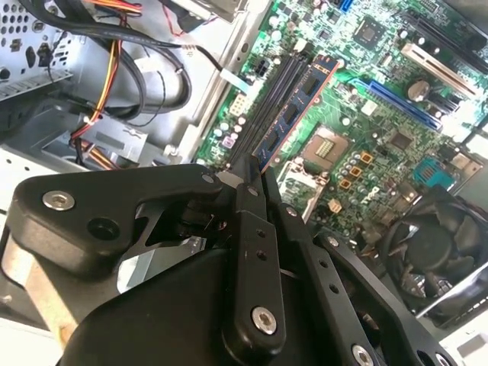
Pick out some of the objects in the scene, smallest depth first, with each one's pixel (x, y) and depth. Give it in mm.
black cable bundle: [78, 20], 232 mm
black cooling fan: [443, 239], 260 mm
green motherboard: [409, 84], 290 mm

